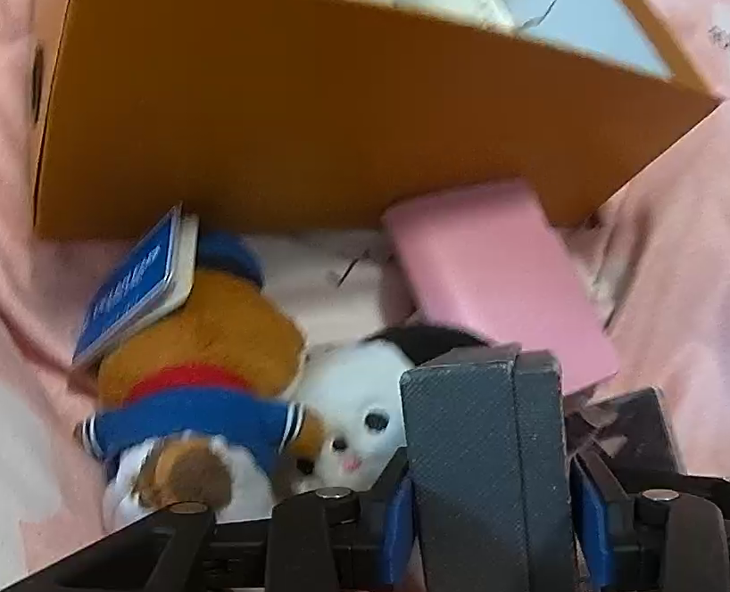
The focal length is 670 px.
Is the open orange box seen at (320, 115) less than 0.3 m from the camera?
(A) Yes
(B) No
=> (A)
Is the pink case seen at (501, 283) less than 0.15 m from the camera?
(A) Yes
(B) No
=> (B)
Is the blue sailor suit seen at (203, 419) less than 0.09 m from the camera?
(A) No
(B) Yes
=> (A)
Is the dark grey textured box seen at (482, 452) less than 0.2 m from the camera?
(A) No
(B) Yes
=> (B)
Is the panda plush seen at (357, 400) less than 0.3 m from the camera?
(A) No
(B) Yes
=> (B)
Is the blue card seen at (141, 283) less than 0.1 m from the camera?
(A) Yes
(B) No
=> (B)
